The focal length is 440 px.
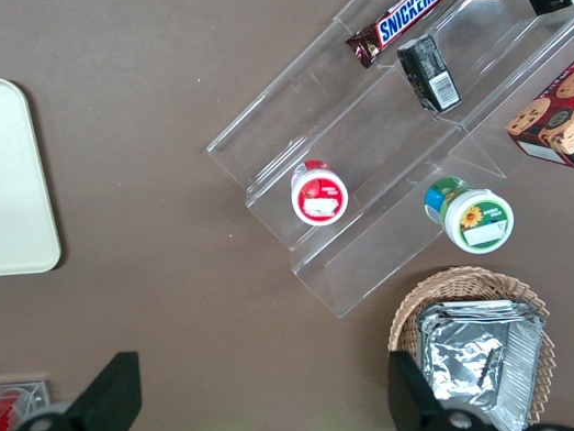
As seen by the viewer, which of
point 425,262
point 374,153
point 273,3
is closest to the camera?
point 273,3

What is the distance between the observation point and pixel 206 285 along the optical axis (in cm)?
61.5

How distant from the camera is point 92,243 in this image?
594mm

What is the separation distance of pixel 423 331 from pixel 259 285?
0.228 metres

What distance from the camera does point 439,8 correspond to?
19.54 inches

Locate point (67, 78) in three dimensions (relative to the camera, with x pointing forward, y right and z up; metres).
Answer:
(0.528, -0.264, 0.165)

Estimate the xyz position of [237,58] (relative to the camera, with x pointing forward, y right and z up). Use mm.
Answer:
(526, -60, 191)

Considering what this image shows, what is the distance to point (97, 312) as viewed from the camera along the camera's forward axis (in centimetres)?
62.6

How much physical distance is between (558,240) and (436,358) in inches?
9.45

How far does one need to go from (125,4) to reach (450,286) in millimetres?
545

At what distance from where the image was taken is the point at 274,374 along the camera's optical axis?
0.661 m

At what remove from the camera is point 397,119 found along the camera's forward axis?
55.6cm

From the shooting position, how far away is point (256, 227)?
1.944 feet

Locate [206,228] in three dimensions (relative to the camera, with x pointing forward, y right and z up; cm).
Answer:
(58.9, -10.8, -1.7)

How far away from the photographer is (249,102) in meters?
0.540

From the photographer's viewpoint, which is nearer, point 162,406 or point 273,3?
point 273,3

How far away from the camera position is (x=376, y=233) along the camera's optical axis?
0.534 meters

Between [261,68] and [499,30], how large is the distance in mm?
292

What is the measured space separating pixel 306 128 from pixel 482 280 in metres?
0.319

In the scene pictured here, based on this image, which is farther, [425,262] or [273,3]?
[425,262]

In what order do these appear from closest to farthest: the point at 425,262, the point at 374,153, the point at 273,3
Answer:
the point at 273,3 → the point at 374,153 → the point at 425,262

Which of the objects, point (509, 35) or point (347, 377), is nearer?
point (509, 35)

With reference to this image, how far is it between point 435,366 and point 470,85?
0.371 m
